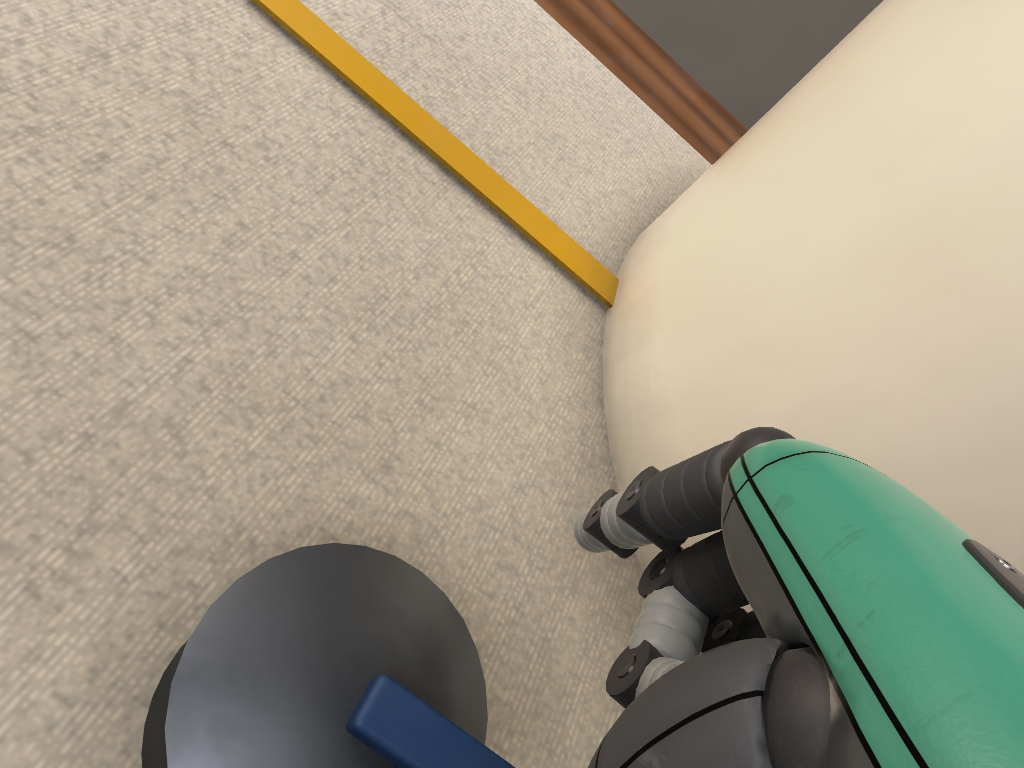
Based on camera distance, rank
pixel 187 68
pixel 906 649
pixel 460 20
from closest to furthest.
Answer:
pixel 906 649 < pixel 187 68 < pixel 460 20

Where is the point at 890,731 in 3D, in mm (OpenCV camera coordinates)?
(39, 36, 74)

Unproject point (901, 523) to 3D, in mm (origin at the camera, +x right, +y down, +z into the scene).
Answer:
(54, 19, 99)

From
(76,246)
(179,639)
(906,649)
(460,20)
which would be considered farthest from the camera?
(460,20)

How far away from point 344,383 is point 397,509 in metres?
0.052

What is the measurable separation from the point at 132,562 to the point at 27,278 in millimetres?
98

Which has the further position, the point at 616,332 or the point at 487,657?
the point at 616,332

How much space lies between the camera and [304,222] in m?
0.296

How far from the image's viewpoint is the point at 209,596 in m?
0.208

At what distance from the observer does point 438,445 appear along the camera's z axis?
0.277 metres

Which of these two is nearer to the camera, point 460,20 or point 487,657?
point 487,657

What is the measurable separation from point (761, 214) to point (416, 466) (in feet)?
0.559

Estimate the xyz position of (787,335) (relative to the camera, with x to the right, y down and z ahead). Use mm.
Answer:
(99, -17, 254)

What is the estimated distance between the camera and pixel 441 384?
11.54 inches

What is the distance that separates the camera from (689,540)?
11.08 inches

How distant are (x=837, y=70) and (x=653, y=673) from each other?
0.262 metres

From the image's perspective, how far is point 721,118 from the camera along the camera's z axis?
63.9 centimetres

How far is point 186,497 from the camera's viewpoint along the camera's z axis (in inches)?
8.58

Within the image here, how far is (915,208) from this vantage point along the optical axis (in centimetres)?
22.3

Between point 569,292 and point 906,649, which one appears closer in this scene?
point 906,649

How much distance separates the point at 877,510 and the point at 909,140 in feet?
0.592

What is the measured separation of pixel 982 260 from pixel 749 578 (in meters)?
0.149

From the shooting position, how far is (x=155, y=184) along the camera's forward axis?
0.267 meters
